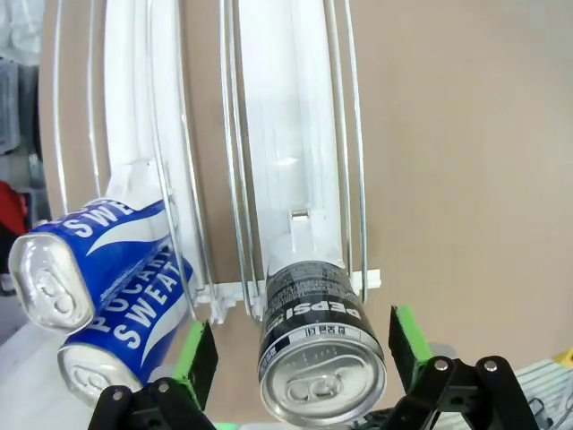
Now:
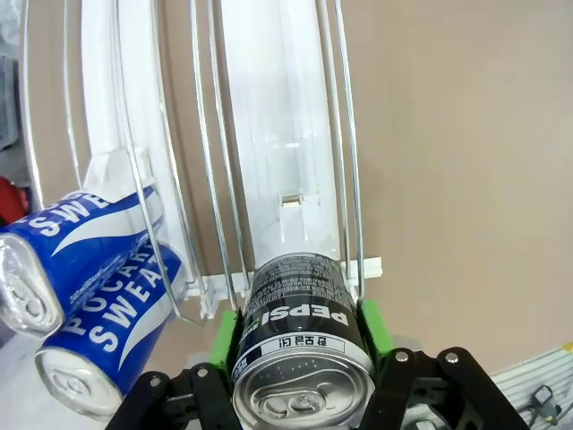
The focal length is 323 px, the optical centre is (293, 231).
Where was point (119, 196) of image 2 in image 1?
[142, 204]
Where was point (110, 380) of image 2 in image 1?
[134, 375]
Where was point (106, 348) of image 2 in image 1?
[129, 344]
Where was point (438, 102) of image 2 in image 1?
[437, 125]
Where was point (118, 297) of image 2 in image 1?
[139, 299]
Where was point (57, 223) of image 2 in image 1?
[90, 226]
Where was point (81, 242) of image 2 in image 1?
[111, 244]
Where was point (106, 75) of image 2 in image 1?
[127, 88]
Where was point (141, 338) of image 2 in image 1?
[160, 337]
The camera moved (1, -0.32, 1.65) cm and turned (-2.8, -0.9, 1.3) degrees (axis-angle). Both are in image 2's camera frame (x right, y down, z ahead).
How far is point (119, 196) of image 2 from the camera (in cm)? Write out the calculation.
In image 1: (142, 204)
Lens distortion: too large to triangulate
Depth ≈ 16.8 cm
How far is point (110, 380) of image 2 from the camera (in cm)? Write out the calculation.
In image 1: (134, 375)
Lens distortion: too large to triangulate
Depth ≈ 11.8 cm
